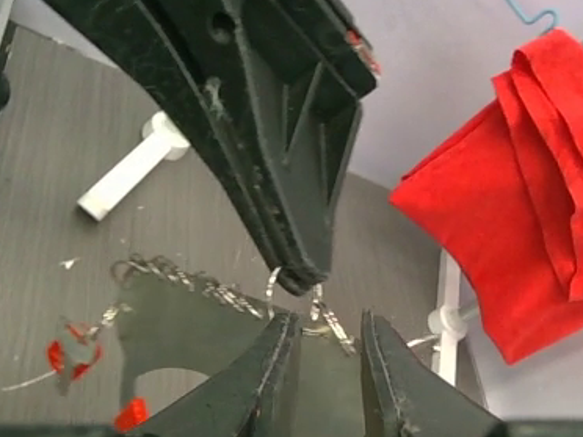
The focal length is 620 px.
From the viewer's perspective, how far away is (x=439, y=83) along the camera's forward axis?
955 millimetres

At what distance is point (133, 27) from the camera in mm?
194

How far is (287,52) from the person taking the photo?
0.703 feet

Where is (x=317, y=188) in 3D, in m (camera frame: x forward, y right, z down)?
(0.205, 0.009, -0.010)

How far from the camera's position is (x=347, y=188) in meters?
0.984

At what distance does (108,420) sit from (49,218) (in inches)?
8.52

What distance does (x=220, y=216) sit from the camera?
780 mm

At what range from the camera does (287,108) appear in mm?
215

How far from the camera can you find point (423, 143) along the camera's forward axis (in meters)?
1.048

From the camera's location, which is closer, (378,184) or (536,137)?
(536,137)

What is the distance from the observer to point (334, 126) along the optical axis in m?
0.228

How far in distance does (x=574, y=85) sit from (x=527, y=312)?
10.90 inches

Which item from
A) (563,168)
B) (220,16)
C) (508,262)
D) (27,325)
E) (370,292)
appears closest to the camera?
(220,16)

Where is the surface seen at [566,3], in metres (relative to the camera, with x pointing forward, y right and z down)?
(0.866, 0.394, -0.307)

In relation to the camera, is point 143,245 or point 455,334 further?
point 455,334

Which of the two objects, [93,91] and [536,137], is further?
[93,91]

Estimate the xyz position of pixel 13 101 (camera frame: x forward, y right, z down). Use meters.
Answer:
(0.703, -0.303, -0.128)

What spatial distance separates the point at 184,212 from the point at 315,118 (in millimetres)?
542

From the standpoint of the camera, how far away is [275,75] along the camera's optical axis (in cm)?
21.9

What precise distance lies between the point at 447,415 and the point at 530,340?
29.16 inches

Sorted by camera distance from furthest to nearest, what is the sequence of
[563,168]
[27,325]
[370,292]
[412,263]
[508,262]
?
[412,263]
[370,292]
[508,262]
[563,168]
[27,325]

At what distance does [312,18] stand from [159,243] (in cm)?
51.9

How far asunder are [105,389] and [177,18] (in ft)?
1.483
